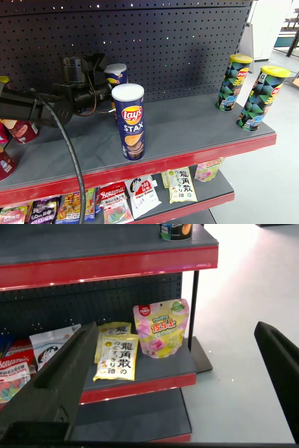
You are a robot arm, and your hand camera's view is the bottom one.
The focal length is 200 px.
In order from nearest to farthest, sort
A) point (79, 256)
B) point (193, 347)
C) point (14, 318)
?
point (79, 256)
point (14, 318)
point (193, 347)

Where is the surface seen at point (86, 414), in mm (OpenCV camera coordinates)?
(-305, 383, 1021)

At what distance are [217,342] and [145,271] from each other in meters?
1.227

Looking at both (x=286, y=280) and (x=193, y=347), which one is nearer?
(x=193, y=347)

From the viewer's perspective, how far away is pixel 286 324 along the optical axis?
159.6cm

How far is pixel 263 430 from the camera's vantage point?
1.051m

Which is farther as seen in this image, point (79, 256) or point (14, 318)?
point (14, 318)

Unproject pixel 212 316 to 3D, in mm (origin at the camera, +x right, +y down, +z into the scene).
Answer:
(525, -159, 1669)

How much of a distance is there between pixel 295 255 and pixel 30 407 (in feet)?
9.724

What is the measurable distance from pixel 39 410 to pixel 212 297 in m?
1.903

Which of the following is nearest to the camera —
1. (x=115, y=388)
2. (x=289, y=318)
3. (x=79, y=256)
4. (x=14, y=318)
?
(x=79, y=256)

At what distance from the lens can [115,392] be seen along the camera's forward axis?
666 millimetres

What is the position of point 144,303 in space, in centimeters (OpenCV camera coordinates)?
(-1.5, -12.7, 82.3)

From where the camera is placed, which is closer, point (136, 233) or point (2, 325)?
point (136, 233)

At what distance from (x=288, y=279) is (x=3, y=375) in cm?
236.1

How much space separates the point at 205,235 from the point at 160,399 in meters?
0.839

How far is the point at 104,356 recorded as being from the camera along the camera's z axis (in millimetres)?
715

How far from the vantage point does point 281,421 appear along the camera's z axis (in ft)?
3.529

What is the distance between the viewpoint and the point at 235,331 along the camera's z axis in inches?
61.08

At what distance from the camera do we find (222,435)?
1043mm

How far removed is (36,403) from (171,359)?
2.181 feet

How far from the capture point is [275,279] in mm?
1990

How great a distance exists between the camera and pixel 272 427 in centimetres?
105.8
